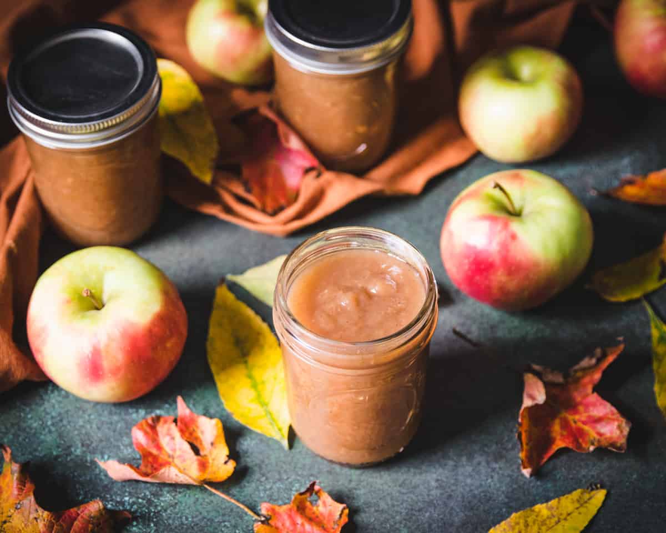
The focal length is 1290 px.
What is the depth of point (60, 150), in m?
0.631
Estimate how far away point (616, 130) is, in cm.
74.0
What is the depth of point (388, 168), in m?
0.717
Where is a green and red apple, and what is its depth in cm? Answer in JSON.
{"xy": [106, 323], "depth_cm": 59.5}
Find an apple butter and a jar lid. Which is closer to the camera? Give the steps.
Apple butter: pixel (355, 341), depth ≈ 55.0 cm
Jar lid: pixel (83, 86), depth ≈ 64.5 cm
Depths: 55.0 < 64.5
Closer to the camera: apple butter
